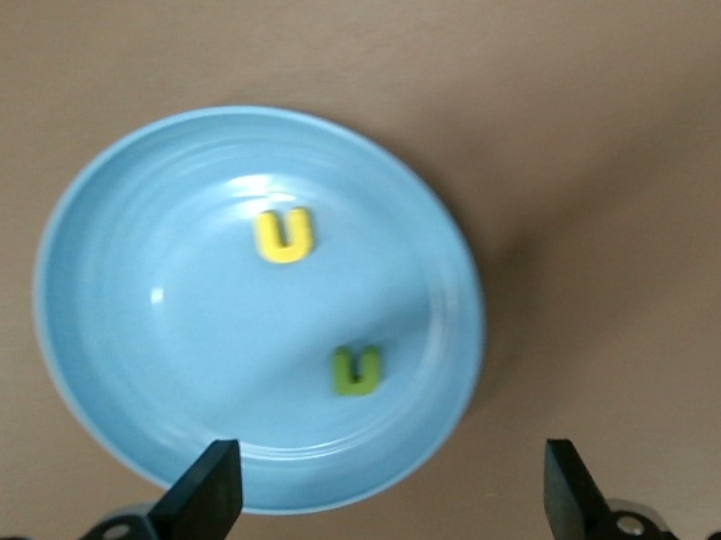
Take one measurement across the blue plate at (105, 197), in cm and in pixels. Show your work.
Real span: about 19.5 cm
Edges: (43, 238), (476, 378)
Span in the image = sqrt((476 - 43)^2 + (378 - 238)^2) = 455 px
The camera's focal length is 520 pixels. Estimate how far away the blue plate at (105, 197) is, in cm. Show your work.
Distance = focal length * real span / span in the image = 520 * 19.5 / 455 = 22.3 cm
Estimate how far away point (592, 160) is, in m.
0.23
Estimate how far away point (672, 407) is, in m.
0.27
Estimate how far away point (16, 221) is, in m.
0.24
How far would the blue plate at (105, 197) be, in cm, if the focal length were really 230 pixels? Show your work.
Distance = focal length * real span / span in the image = 230 * 19.5 / 455 = 9.9 cm
